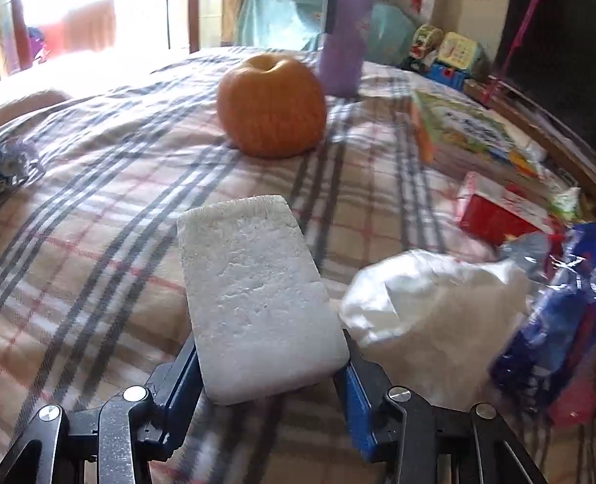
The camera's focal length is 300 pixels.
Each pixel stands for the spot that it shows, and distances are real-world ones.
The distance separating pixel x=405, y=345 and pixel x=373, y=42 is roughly sixty-seven inches.
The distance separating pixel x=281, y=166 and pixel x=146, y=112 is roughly seven inches.
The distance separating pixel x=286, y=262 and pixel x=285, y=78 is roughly six inches.
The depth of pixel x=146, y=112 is eleven inches.
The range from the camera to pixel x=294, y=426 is four inches.
